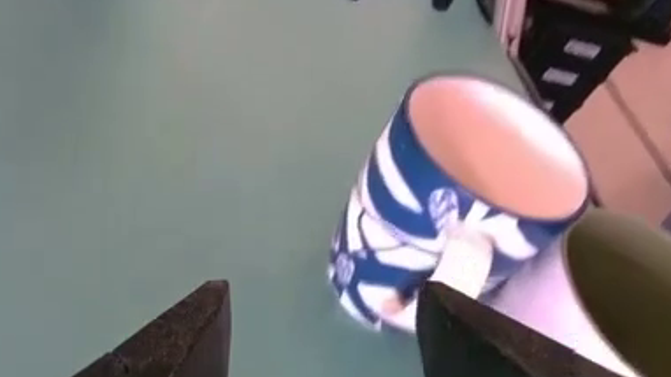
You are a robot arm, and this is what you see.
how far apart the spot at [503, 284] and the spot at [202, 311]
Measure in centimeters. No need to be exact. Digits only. 20
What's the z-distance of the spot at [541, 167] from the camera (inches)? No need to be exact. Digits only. 10
